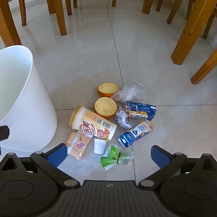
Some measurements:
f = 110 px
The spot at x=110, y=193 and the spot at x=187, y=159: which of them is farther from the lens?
spot at x=187, y=159
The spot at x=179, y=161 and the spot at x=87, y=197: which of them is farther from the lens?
spot at x=179, y=161
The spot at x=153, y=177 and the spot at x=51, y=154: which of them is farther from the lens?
spot at x=51, y=154
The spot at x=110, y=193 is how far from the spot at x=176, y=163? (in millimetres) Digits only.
56
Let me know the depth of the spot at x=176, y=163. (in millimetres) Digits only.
65
